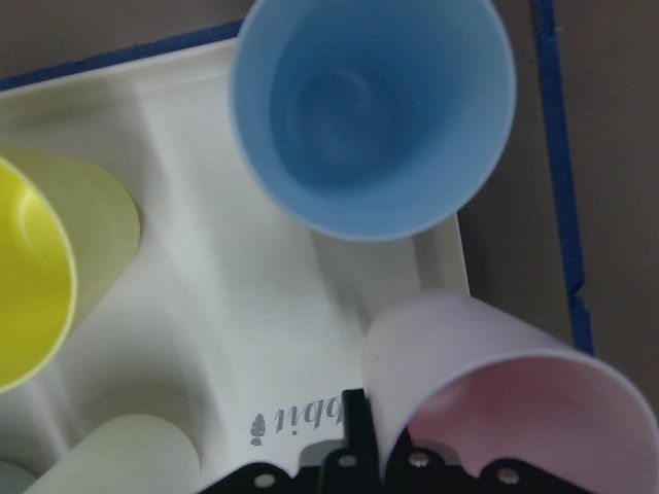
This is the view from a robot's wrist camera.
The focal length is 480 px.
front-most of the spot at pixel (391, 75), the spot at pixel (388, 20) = spot at pixel (388, 20)
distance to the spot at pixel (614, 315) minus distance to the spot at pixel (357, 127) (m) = 0.033
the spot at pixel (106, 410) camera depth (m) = 0.229
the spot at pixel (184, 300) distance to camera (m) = 0.220
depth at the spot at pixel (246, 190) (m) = 0.211
